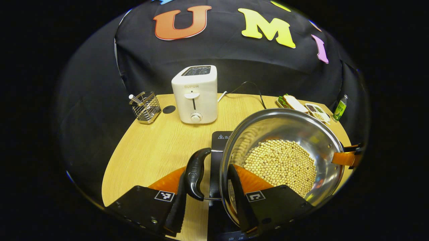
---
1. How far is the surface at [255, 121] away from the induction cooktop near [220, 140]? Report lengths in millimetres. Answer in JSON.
{"result_mm": 83}
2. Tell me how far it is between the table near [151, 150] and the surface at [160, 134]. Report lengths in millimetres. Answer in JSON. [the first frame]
{"result_mm": 64}
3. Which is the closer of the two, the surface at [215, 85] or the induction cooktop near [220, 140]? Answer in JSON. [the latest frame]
{"result": "induction cooktop near [220, 140]"}
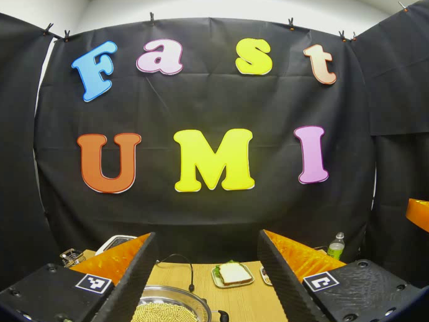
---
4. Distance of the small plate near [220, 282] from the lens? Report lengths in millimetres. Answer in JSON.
{"result_mm": 581}
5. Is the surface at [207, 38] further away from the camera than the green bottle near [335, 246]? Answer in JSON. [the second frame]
{"result": true}
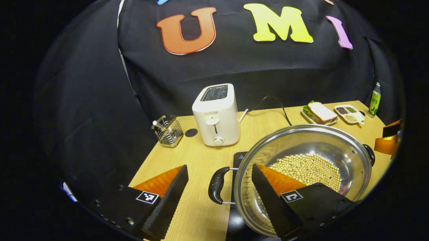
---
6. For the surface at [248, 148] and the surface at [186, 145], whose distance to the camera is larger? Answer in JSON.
{"result": "surface at [186, 145]"}
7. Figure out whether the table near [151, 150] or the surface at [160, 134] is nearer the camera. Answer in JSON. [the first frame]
{"result": "table near [151, 150]"}
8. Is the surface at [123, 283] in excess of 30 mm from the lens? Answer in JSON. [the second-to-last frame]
{"result": true}
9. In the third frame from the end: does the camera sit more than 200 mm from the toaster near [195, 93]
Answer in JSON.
{"result": true}
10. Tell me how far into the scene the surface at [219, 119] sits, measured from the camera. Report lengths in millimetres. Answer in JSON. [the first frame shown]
{"result_mm": 335}
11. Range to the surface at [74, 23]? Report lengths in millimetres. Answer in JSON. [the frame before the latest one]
{"result_mm": 731}
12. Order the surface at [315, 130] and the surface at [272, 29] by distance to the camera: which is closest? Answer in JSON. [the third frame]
{"result": "surface at [315, 130]"}
